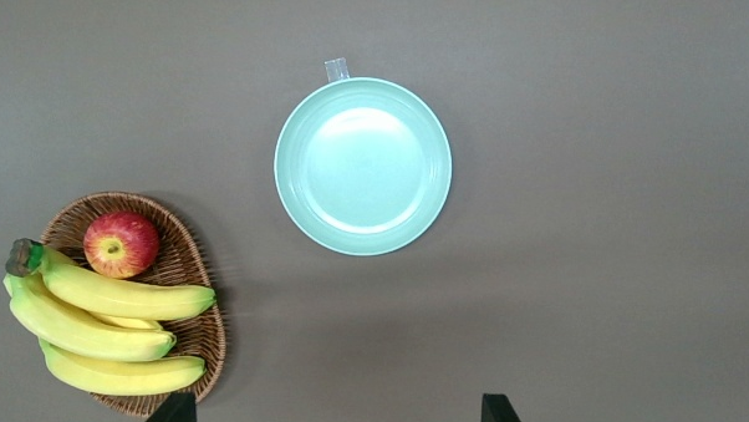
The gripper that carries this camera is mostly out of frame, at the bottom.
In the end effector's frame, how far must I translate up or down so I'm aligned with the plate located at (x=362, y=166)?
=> Up by 9.2 centimeters
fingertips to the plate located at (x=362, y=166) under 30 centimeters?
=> No
